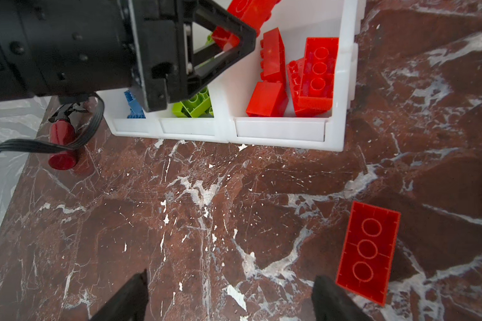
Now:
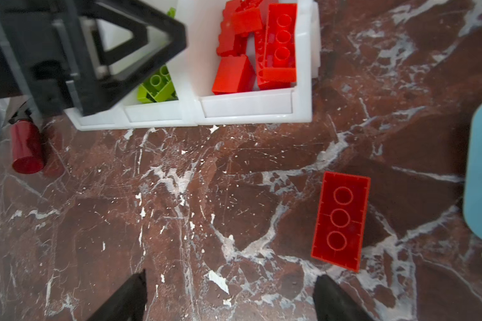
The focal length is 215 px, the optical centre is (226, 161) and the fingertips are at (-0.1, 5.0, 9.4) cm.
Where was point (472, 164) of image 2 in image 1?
out of view
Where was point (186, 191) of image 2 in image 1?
[210, 204]
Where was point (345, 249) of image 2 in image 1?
[370, 280]
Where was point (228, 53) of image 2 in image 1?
[264, 79]
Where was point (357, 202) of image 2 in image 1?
[386, 236]
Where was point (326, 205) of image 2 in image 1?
[353, 234]
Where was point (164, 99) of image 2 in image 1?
[198, 115]
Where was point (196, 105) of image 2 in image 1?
[230, 124]
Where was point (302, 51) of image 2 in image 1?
[341, 84]
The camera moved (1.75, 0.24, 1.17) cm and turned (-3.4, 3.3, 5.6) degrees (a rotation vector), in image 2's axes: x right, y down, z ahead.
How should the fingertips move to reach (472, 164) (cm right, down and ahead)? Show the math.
Same point in image 1: out of view, so can't triangulate
Depth ≈ 14.0 cm
Right of the camera = (x - centre x) × depth / focal length = (472 - 226) × 14.0 / 215 = 16.0 cm
Down from the camera = (y - centre y) × depth / focal length = (164 - 161) × 14.0 / 215 = 0.2 cm
From the fingertips = (right, down, depth) - fingertips = (16.0, 0.2, 14.0) - (-0.1, 5.0, 9.4) = (16.1, -4.8, 4.6) cm
Between the fingers? no
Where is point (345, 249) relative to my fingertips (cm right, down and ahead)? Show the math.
Same point in image 1: (370, 280)
Lens distortion: small
Without the rotation = (370, 280) rotated by (3.4, -3.3, -5.6) degrees = (359, 247)
Parallax in x = 359 - 345 = 14 px
Pixels from centre = 359 - 226 = 133 px
Depth = (focal length × move right - pixels from centre × move ahead) / parallax = (215 × 1.75 - 133 × 1.17) / 14 = (376.25 - 155.61) / 14 = 220.64 / 14 = 15.8 cm
Right of the camera ≈ 8.8 cm
Down from the camera ≈ 6.0 cm
From the fingertips = (right, down, depth) - fingertips = (8.8, 6.0, 15.8) - (-0.1, 5.0, 9.4) = (8.9, 1.0, 6.4) cm
Between the fingers? no
